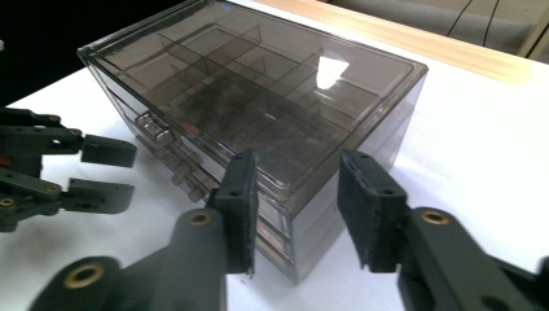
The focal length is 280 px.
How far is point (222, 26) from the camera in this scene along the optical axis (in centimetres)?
25.0

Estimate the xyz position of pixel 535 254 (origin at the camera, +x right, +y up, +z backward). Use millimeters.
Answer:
(179, -68, -191)

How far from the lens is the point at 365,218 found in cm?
8.0

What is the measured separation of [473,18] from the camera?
1.142 metres

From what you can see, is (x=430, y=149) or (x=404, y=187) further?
(x=430, y=149)

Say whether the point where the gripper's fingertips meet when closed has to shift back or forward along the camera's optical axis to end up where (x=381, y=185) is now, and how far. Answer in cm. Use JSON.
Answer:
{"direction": "back", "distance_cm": 3.4}

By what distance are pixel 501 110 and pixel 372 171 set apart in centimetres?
27.7

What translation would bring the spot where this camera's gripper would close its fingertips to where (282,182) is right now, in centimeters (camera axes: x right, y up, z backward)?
(-0.5, -0.6, -1.6)

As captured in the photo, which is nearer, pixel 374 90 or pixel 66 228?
pixel 374 90

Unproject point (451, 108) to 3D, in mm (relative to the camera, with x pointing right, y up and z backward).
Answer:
(181, 48, -286)

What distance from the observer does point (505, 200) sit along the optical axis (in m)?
0.218

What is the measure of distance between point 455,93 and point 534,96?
0.072 m

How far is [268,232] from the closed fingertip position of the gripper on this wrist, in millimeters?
63

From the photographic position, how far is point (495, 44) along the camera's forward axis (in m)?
1.162

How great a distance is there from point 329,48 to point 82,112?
1.030ft

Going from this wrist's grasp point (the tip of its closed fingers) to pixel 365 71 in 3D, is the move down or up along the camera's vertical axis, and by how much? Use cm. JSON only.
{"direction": "up", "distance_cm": 6.0}

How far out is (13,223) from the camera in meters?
0.169

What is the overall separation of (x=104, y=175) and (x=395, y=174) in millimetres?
277

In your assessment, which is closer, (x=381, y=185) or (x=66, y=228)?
(x=381, y=185)

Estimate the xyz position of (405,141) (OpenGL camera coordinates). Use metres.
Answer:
(0.125, 0.012, -0.265)

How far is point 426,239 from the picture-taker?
0.202 ft

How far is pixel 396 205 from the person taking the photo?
7.4cm

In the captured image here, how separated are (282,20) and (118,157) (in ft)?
0.583

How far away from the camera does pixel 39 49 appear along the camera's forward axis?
1.878 ft

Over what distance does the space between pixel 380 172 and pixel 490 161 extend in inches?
8.63

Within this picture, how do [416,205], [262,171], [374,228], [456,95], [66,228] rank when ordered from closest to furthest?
[374,228] < [262,171] < [416,205] < [66,228] < [456,95]

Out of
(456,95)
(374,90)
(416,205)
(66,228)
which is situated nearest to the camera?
(374,90)
